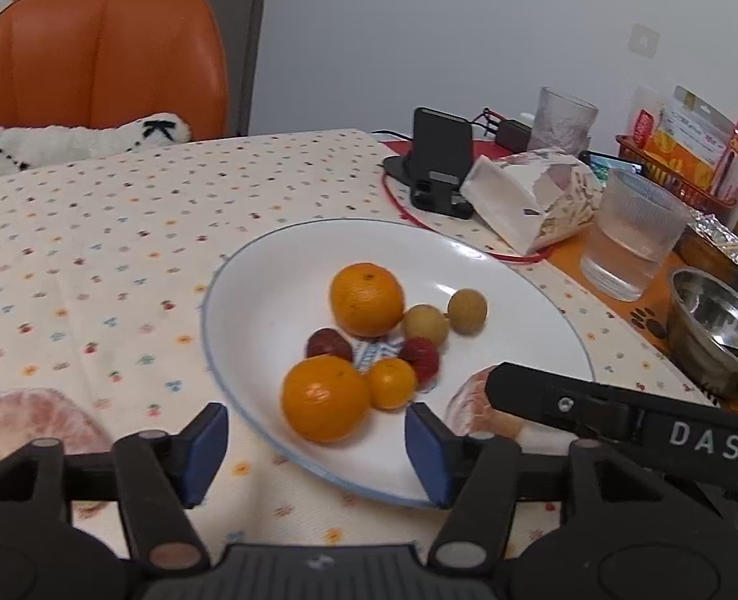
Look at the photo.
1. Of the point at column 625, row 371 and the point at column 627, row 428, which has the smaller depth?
The point at column 627, row 428.
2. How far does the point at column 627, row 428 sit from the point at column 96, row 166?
46.7 centimeters.
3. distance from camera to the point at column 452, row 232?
42.7 centimeters.
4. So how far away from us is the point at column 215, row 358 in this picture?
19.9 centimeters.
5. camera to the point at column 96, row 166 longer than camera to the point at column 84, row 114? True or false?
False.
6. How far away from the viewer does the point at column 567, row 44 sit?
80.0 centimeters.
